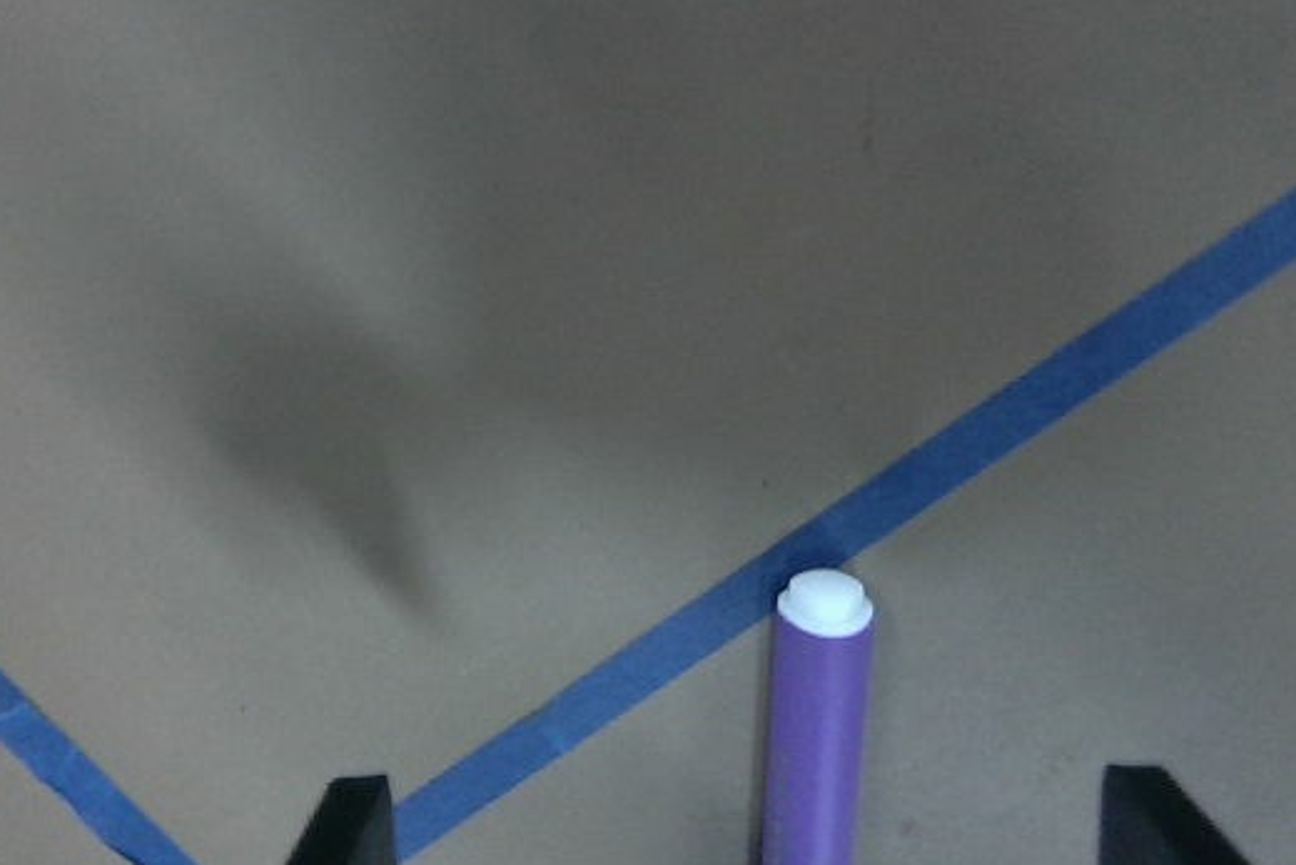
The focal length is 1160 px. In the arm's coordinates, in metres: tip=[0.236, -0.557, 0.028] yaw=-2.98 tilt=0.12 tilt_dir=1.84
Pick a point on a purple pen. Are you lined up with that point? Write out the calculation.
Purple pen: pixel (823, 611)
Going straight down, the gripper lands at: (721, 670)
Error right in the picture ~ 0.016 m
Error up in the picture ~ 0.015 m
Picture right, in the arm's axes = (cos(yaw), sin(yaw)) = (cos(-2.98), sin(-2.98)) = (-0.987, -0.161)
Picture up, in the arm's axes = (-sin(yaw), cos(yaw)) = (0.161, -0.987)
Move = error right * picture right + error up * picture up = 0.016 * (-0.987, -0.161) + 0.015 * (0.161, -0.987) = (-0.013, -0.017) m
Goal = tip + move = (0.236, -0.557) + (-0.013, -0.017) = (0.223, -0.574) m
Distance to move = sqrt((-0.013)**2 + (-0.017)**2) = 0.021 m
Lined up (within 0.02 m)? 0.021 >= 0.02, so no
